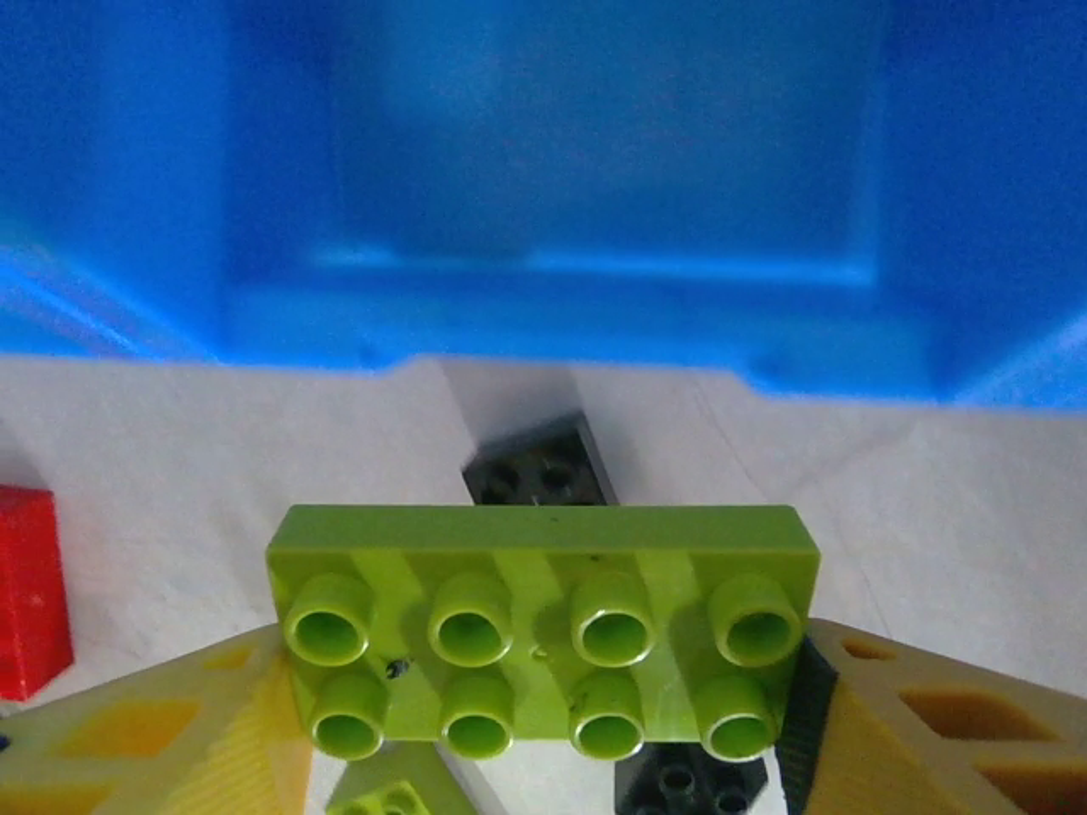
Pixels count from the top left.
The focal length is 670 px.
[INFO] nearer to lens (the lime-green lego at column 608, row 629 / the red lego at column 36, row 635): lime-green lego
[INFO] longest extent of the lime-green lego at column 608, row 629 (centimetres): 5.8
[INFO] Euclidean distance the red lego at column 36, row 635 to the lime-green lego at column 608, row 629 (centimetres): 21.3
